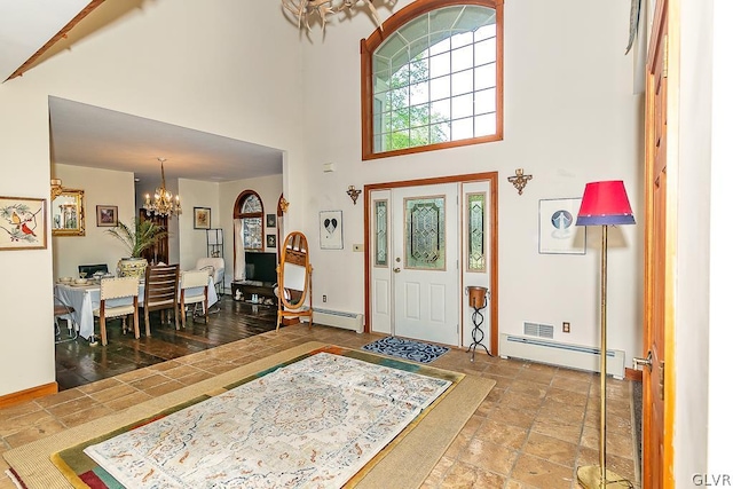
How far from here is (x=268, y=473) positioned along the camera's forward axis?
86.0 inches

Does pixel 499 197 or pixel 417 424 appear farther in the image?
pixel 499 197

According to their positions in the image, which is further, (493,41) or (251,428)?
(493,41)

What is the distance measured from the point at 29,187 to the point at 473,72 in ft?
15.8

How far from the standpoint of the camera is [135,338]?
5.12 m

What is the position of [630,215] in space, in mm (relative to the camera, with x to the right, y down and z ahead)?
(1425, -155, 2010)

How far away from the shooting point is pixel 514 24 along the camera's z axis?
4.25 meters

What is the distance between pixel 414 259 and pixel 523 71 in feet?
8.43

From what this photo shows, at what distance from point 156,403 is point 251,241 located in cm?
600

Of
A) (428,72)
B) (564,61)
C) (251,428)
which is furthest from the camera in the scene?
(428,72)

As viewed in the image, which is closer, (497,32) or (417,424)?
(417,424)

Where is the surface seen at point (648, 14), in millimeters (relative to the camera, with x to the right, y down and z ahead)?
(1631, -1330, 2152)

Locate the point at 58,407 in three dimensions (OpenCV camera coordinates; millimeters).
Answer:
(-2575, 1362, 3119)

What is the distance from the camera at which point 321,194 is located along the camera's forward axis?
5.91 meters

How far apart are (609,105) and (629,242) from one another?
4.49 ft

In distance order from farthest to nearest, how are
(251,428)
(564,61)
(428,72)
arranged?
1. (428,72)
2. (564,61)
3. (251,428)

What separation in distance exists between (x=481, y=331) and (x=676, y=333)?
3.75 meters

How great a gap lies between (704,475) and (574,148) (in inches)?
154

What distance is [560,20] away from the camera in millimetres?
3965

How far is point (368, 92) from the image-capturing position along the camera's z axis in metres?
5.43

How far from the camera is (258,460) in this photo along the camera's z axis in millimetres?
2303

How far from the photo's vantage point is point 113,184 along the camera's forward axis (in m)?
7.46

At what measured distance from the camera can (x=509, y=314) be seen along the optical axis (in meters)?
4.35
